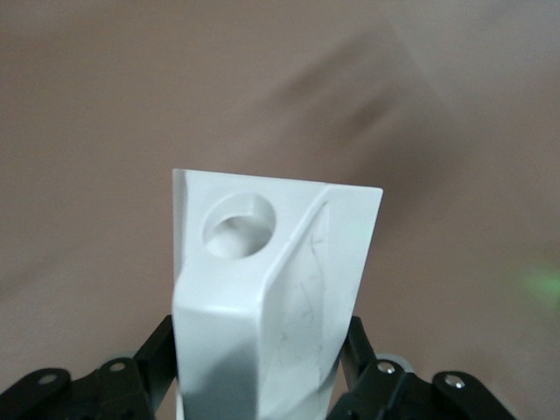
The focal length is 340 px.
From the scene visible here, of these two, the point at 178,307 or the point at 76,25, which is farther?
the point at 76,25

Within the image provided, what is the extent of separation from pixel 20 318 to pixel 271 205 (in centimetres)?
45.9

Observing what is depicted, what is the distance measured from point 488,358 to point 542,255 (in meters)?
0.230

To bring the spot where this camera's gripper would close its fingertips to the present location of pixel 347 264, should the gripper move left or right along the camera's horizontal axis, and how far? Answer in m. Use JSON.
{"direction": "right", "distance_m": 0.036}

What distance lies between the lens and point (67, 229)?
44.0 cm

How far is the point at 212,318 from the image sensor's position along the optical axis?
0.317 ft

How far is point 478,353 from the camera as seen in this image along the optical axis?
1.925ft

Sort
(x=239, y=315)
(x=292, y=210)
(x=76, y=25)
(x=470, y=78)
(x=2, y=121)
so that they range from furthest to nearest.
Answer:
1. (x=470, y=78)
2. (x=76, y=25)
3. (x=2, y=121)
4. (x=292, y=210)
5. (x=239, y=315)

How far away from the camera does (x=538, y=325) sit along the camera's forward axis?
0.627m

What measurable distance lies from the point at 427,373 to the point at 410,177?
329 mm

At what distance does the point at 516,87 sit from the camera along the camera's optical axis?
672 millimetres

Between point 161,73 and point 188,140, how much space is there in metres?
0.105

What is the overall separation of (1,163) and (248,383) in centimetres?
48.6

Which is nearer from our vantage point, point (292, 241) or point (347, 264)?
point (292, 241)

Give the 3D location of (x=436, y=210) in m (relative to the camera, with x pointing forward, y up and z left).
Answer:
(0.593, 0.006, -0.269)

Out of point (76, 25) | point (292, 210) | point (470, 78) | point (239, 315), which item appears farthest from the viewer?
point (470, 78)

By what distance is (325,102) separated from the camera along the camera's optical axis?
0.557 meters

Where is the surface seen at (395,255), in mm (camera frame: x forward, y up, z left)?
(563, -70, -188)

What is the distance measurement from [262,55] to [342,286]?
0.492 meters

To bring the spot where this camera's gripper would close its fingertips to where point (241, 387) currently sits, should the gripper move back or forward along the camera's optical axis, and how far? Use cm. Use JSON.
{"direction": "back", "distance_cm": 5.3}

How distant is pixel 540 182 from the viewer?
664 millimetres

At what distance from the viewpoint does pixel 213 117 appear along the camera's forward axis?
1.658ft

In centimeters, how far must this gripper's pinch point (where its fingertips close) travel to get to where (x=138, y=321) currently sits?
35.1

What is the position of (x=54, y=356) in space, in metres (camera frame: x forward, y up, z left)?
(0.423, -0.180, 0.287)

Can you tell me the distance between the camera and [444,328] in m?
0.574

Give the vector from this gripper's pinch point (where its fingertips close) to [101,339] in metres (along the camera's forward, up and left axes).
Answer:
(0.274, -0.101, 0.225)

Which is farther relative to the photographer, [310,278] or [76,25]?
[76,25]
